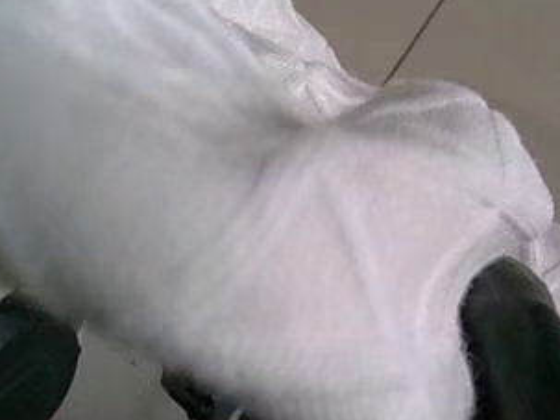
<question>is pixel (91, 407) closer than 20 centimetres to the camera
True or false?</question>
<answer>False</answer>
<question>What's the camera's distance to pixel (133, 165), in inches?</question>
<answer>3.6 inches</answer>
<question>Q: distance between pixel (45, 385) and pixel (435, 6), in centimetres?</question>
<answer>48.6 centimetres</answer>
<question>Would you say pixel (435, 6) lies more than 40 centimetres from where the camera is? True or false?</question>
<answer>True</answer>
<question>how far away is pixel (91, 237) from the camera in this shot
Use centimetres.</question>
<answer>9.1 centimetres</answer>
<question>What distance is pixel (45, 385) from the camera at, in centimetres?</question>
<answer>35.9 centimetres</answer>
